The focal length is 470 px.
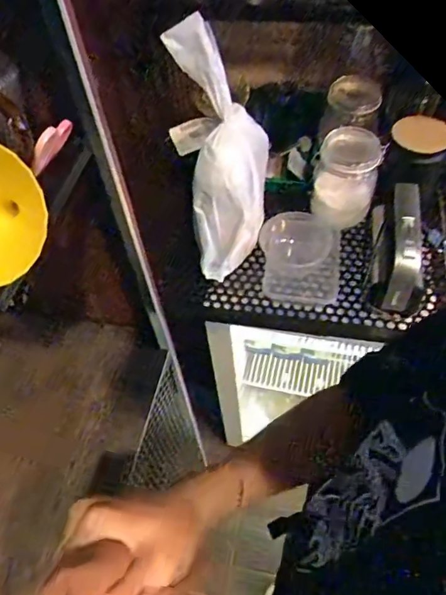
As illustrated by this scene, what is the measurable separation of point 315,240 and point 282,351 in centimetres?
49.9

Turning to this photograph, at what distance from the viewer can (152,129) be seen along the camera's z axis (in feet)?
2.470

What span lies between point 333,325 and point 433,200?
1.058ft

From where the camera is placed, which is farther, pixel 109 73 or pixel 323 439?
pixel 109 73

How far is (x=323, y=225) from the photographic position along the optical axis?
2.777ft

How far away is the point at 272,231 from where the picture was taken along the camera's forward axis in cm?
80.0

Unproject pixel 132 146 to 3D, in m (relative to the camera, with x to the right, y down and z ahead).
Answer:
(-0.152, -0.255, 0.792)

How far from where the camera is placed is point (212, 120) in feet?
2.377

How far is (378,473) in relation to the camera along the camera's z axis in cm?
41.7

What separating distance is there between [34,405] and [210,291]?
1.140ft

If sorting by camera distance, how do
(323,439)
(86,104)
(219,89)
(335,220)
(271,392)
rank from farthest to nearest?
(271,392), (335,220), (219,89), (323,439), (86,104)

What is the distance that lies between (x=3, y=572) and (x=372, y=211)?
33.03 inches

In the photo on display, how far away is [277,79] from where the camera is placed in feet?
3.529

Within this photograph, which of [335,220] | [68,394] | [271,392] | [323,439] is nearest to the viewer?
[323,439]

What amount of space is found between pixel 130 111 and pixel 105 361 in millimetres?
400

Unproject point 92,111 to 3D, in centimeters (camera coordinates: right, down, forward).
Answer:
(-13.0, -18.6, 46.8)

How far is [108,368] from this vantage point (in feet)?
2.523

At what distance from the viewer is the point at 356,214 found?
85.5cm

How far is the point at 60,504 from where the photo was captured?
0.732 meters

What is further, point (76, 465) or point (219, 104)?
point (76, 465)

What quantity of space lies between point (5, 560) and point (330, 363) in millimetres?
870

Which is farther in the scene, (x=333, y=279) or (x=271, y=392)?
(x=271, y=392)

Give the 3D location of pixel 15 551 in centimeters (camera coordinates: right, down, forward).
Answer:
(-31.1, 37.9, 70.1)
